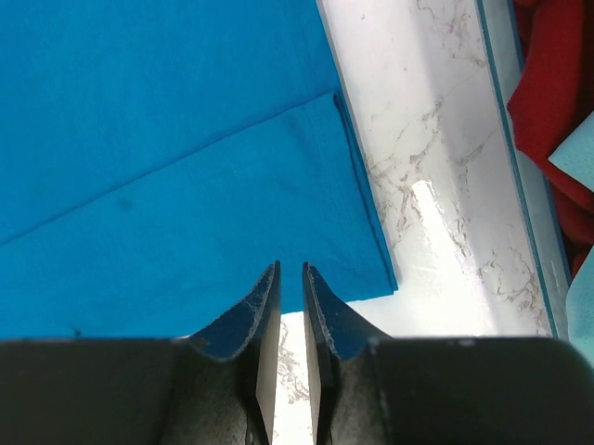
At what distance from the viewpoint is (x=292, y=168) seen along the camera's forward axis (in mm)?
229

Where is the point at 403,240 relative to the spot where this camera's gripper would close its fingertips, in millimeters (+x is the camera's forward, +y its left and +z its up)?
(74, -68, 10)

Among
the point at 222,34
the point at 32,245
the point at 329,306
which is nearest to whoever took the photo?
the point at 329,306

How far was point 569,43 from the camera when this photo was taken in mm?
115

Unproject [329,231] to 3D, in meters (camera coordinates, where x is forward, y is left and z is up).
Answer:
(0.230, -0.022, -0.005)

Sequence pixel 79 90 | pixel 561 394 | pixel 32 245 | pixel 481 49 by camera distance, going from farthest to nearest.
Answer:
1. pixel 32 245
2. pixel 79 90
3. pixel 481 49
4. pixel 561 394

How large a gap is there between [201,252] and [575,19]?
0.224 metres

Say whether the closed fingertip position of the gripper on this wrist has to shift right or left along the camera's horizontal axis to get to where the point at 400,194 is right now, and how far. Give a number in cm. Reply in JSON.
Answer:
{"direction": "right", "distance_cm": 6.5}

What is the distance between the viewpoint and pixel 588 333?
0.405 feet

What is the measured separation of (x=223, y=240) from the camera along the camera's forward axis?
24.8cm

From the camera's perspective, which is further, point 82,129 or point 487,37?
point 82,129

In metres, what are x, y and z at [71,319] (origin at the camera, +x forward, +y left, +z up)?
(0.288, 0.179, -0.077)

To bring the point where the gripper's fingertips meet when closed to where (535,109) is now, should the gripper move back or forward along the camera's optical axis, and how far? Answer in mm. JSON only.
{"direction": "back", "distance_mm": 33}

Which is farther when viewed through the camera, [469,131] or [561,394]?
[469,131]

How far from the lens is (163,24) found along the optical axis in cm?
23.6

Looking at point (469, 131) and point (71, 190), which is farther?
point (71, 190)

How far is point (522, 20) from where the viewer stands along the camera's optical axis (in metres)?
0.125

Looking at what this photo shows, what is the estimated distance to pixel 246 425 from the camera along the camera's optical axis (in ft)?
0.208

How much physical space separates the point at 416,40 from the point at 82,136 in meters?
0.235

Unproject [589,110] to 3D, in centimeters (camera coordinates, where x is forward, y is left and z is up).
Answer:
(11.4, -9.4, 3.6)

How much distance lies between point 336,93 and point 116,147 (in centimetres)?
15.9

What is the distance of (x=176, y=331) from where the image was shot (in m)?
0.267

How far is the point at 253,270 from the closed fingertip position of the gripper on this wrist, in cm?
10.1

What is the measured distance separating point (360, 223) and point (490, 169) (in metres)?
0.080

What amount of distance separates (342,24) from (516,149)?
13.4cm

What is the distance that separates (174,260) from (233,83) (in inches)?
5.02

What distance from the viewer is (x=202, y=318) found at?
0.260 m
